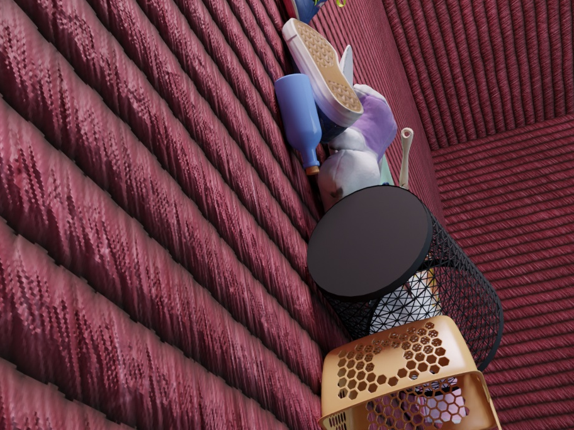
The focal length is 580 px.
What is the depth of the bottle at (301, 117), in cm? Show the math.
Opposite edges: (289, 74), (313, 174)
Real span ≈ 13.6 cm
Apparent span = √((313 - 289)² + (174 - 74)²) = 103 px
Distance from the camera = focal length × real span / apparent span = 580 × 13.6 / 103 = 76.6 cm
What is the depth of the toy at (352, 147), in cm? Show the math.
Opposite edges: (366, 85), (325, 211)
Real span ≈ 20.0 cm
Apparent span = √((366 - 325)² + (211 - 85)²) = 133 px
Distance from the camera = focal length × real span / apparent span = 580 × 20.0 / 133 = 87.2 cm
